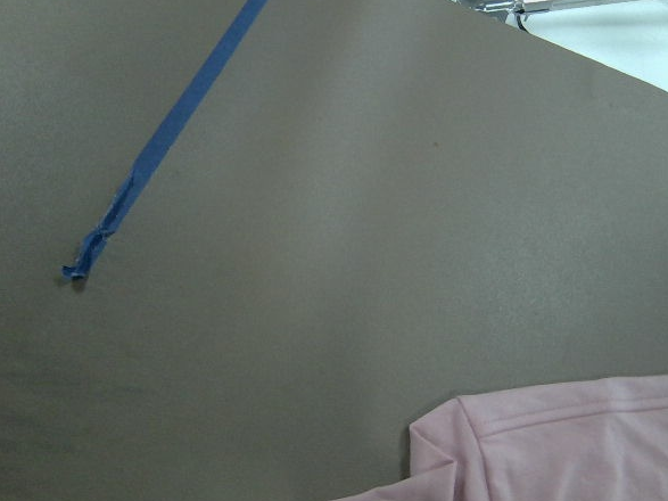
- Compute the depth of the surface at [499, 394] in camera coordinates.
a) 0.220 m b) 0.113 m
- a
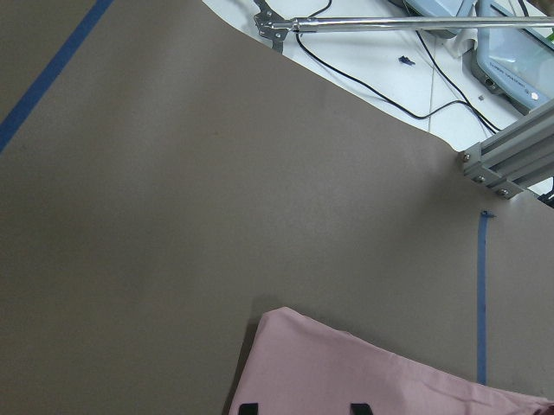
- Compute the depth of the surface at [520, 287] in camera coordinates.
a) 0.398 m b) 0.243 m
- a
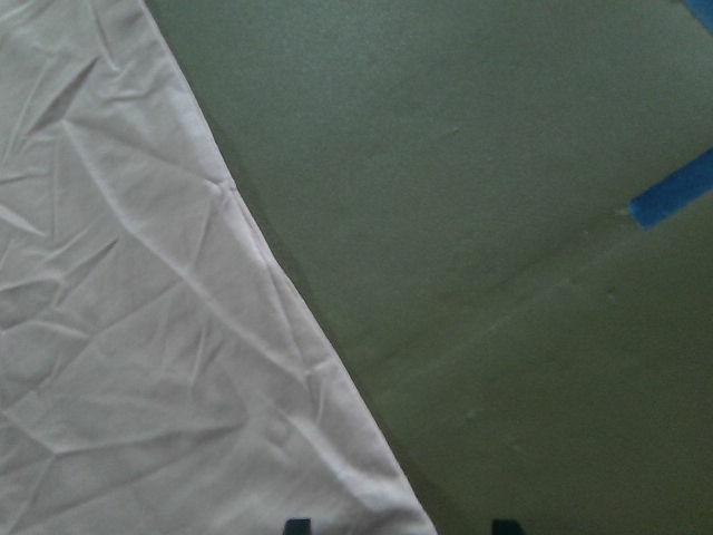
- Compute the depth of the surface at [489, 110] in camera coordinates.
a) 0.364 m b) 0.533 m c) 0.170 m d) 0.249 m
- c
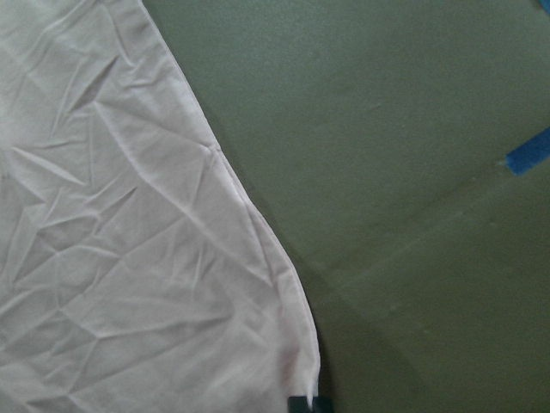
- Compute the depth of the surface at [475, 102] in camera coordinates.
a) 0.634 m b) 0.333 m c) 0.092 m d) 0.175 m
- d
